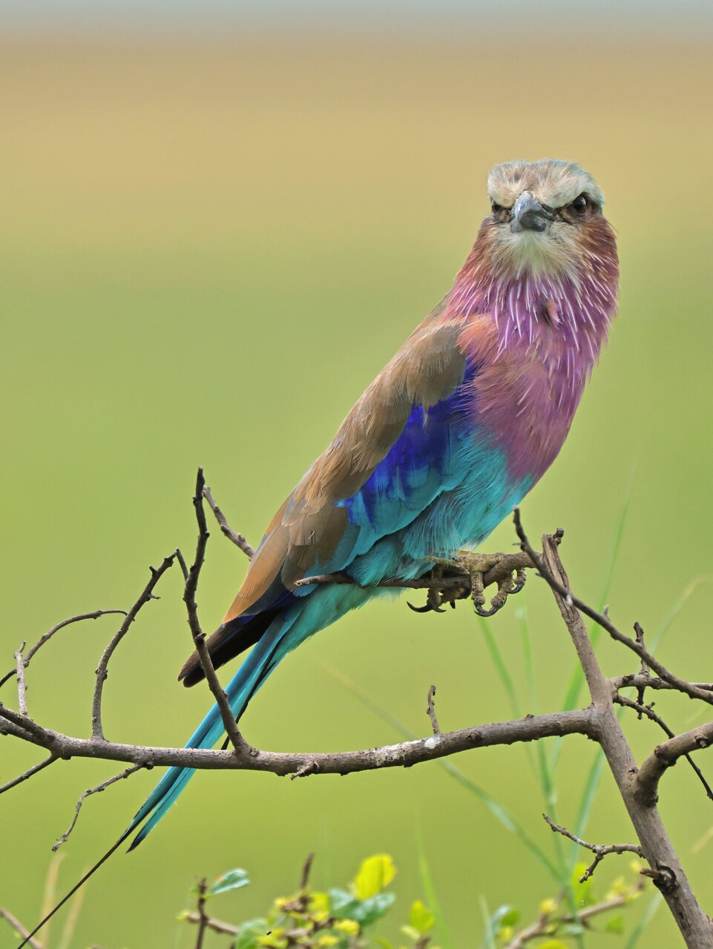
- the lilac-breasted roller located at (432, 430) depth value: 572 mm.
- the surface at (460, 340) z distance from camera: 578 mm.
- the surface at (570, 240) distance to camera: 587 mm.
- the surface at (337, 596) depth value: 572 mm.
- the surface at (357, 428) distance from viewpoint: 585 mm.
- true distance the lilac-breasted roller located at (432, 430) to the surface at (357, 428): 28 mm.
